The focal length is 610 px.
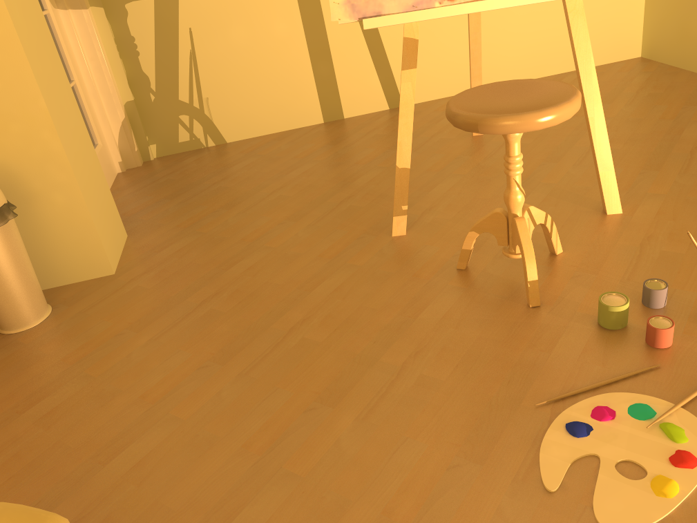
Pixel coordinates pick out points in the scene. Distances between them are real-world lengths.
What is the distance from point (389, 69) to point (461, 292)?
81.9 inches

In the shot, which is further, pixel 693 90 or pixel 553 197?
pixel 693 90

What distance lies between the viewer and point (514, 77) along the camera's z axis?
12.1 ft

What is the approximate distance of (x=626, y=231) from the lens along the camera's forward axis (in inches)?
78.5

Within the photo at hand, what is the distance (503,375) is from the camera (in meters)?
1.50

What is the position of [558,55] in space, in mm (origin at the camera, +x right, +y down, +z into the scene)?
(1257, -1233, 3665)

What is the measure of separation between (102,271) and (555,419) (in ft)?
5.61

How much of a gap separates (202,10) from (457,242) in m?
2.03

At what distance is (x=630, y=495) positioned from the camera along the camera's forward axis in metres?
1.15

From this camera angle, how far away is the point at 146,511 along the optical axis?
4.29 ft

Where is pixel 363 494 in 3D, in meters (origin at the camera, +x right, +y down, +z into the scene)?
(0.03, 0.48, 1.26)

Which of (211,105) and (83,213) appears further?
(211,105)

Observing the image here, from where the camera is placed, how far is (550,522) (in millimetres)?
1135

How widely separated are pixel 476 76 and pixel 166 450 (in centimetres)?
208

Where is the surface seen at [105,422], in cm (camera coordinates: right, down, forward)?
(-63, 42, 158)

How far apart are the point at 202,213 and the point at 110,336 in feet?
2.90

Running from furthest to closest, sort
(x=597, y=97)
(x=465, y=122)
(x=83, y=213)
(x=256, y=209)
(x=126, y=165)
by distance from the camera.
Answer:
1. (x=126, y=165)
2. (x=256, y=209)
3. (x=83, y=213)
4. (x=597, y=97)
5. (x=465, y=122)

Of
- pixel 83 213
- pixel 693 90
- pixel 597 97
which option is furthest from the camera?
pixel 693 90

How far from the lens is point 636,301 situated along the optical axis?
5.46 ft

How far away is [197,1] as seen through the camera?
10.5 ft

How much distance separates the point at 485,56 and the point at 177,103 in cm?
179

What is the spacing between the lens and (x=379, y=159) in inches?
116
